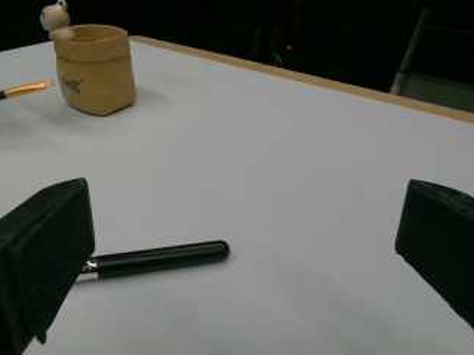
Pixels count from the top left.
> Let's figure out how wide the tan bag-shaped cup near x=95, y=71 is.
Around 8 cm, I'd say.
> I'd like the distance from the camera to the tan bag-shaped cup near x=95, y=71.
It's roughly 32 cm from the lens.
